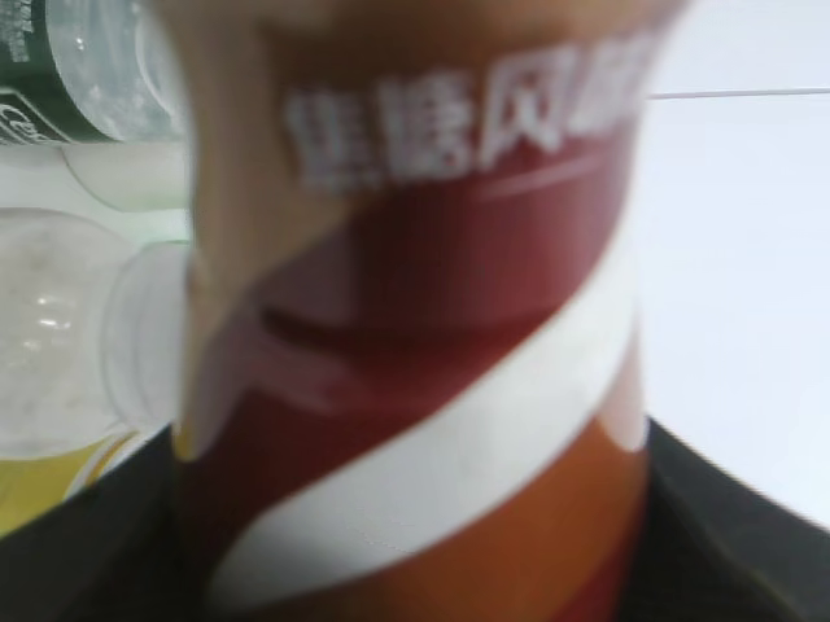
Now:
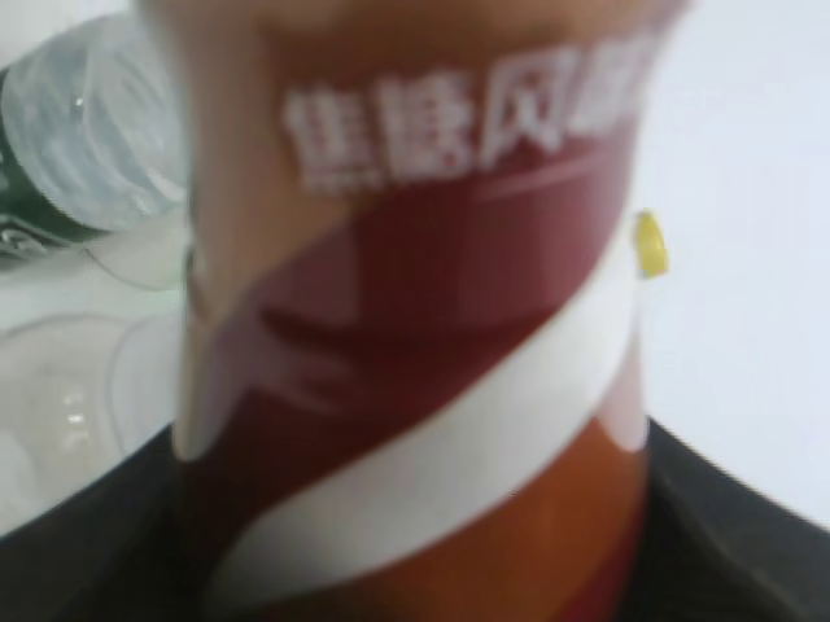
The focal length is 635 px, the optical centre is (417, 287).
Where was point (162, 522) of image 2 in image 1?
on the gripper
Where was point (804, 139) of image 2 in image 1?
[760, 265]
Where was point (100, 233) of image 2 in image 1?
[98, 137]
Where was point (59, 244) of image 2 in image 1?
[54, 134]
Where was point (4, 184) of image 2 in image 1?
[25, 57]
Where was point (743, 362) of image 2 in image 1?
hidden
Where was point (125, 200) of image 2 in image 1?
[140, 113]
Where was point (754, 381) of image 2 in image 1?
hidden
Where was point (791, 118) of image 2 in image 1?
[755, 243]
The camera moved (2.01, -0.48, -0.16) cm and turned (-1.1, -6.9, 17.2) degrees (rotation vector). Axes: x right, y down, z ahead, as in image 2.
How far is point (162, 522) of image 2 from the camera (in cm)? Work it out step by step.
Same point in image 1: it moves with the camera, so can't triangulate
Depth ≈ 7.3 cm
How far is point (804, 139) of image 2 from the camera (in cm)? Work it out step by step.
Same point in image 1: (760, 265)
Lens distortion: small
With the camera's turn undone = (760, 265) rotated by (1.1, 6.9, -17.2) degrees = (840, 130)
Shift in x = 840 - 804 = 36 px
Pixels from centre = 840 - 417 = 423 px
Depth = (focal length · move right - pixels from centre · move ahead) / shift = (635 · 2.01 - 423 · (-0.16)) / 36 = (1276.35 - (-67.68)) / 36 = 1344.03 / 36 = 37.3 cm
